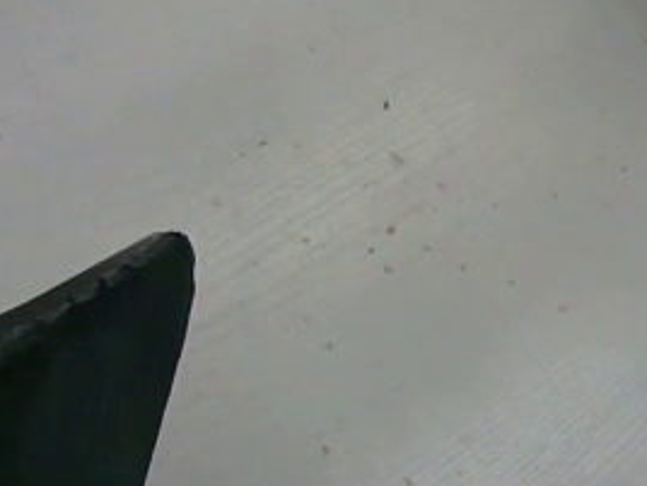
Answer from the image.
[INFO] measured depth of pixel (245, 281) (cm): 35.8
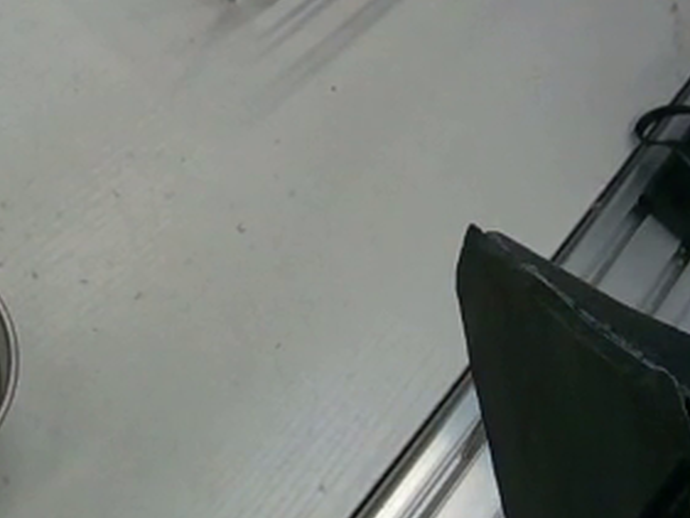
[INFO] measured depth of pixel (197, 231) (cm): 42.6
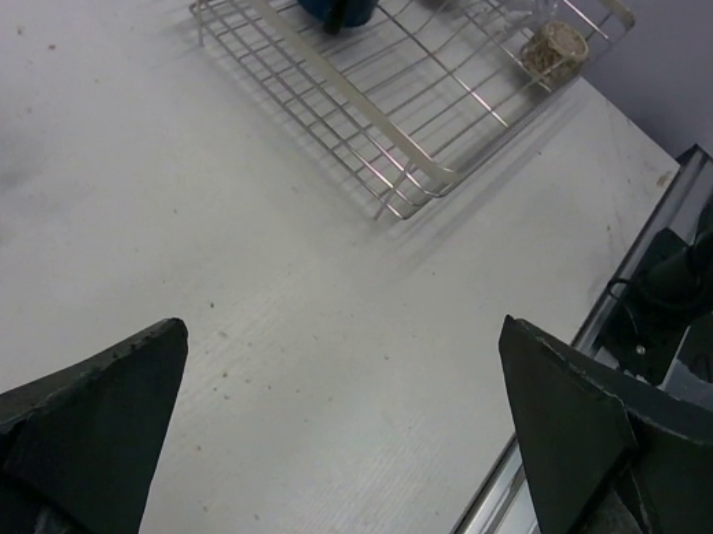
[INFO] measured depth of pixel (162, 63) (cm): 47.5
